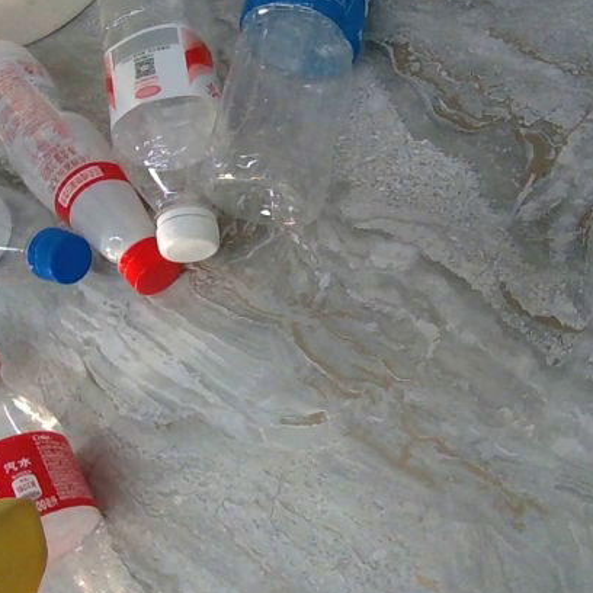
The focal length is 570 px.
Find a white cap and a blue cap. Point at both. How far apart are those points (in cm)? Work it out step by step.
White cap: at (186, 228), depth: about 28.9 cm
Blue cap: at (60, 256), depth: about 31.2 cm
Gap across the image: about 7.6 cm
Depth gap = 31.2 - 28.9 = 2.3 cm
Straight-line distance = sqrt(gap across the image^2 + depth gap^2) = sqrt(7.6^2 + 2.3^2) = 7.9 cm
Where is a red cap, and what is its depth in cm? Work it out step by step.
Location: (147, 271)
Edges: (129, 248), (166, 285)
Size in the image = sqrt((166 - 129)^2 + (285 - 248)^2) = 52 px
Actual size: about 2.9 cm
Depth = focal length * actual size / size in the image = 570 * 2.9 / 52 = 31.8 cm
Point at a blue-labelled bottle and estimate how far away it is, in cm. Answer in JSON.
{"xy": [303, 23], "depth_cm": 28.3}
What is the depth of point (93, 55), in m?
0.41
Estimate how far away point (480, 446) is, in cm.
24.5
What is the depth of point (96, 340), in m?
0.34
